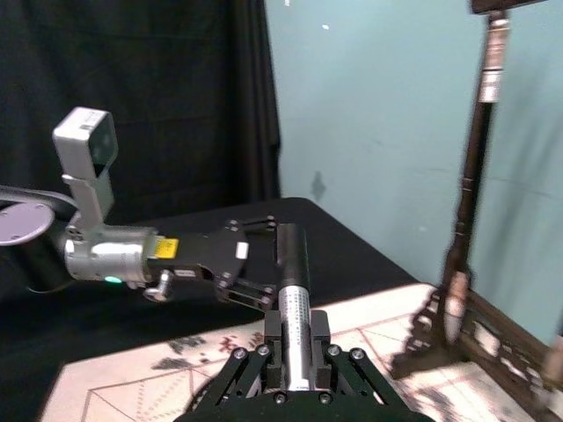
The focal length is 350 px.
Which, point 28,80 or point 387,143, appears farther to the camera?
point 28,80

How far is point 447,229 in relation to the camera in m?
0.450

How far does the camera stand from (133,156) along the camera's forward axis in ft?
2.852

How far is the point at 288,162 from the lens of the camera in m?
0.954

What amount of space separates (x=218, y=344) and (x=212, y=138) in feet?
2.213

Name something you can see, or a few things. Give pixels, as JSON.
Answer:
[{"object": "marker", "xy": [292, 265]}]

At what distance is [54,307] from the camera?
49.2 centimetres

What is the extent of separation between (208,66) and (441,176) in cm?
68.8

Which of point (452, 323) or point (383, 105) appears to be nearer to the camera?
point (452, 323)

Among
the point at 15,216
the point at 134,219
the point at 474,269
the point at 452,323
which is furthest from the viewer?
the point at 134,219

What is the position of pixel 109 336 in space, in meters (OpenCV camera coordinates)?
(-0.213, 0.157, 0.432)

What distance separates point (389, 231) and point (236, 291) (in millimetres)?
335

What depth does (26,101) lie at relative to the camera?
2.328ft

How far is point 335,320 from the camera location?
17.24 inches

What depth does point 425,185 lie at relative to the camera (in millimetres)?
477

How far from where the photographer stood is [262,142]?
0.971m

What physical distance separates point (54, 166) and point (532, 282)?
0.891 metres

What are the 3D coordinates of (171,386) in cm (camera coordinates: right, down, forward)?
(-11.2, 18.3, 35.8)
